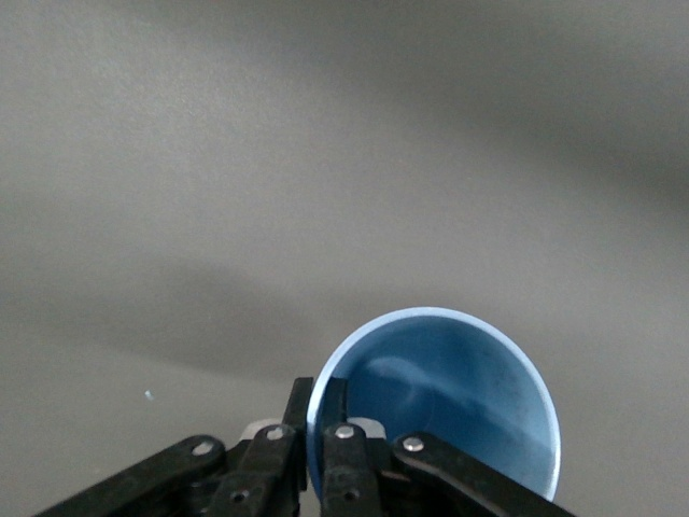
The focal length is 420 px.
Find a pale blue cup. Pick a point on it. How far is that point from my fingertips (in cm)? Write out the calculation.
Where the fingertips would meet: pixel (321, 420), depth ≈ 16.4 cm
Pale blue cup: pixel (434, 371), depth ≈ 20.6 cm
Ahead = object depth − fingertip depth = 20.6 − 16.4 = 4.2 cm
Right of the fingertips ≈ 5.3 cm
Down from the fingertips ≈ -0.9 cm
Straight-line distance = √(ahead² + right² + down²) = √(4.2² + 5.3² + (-0.9)²) = 6.8 cm
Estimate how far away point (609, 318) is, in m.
0.35
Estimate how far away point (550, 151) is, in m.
0.33
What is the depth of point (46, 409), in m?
0.33
